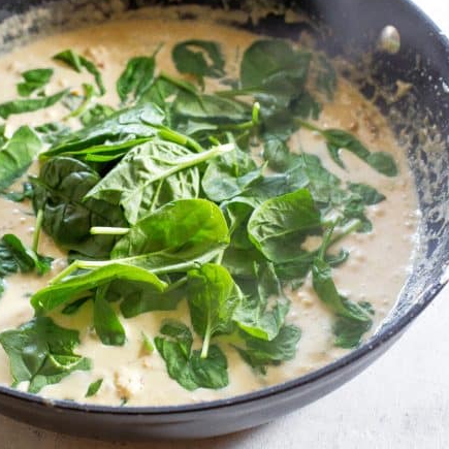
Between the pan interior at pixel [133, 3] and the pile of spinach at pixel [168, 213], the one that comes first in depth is the pile of spinach.
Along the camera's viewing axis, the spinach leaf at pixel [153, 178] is 53.8 cm out.
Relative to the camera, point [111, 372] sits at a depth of 51.9 cm.
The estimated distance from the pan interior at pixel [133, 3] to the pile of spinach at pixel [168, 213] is 17.7 cm.
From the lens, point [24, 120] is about 61.8 cm away.
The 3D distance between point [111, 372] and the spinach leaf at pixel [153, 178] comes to 7.8 cm.
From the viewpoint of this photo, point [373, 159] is 59.3 cm away.
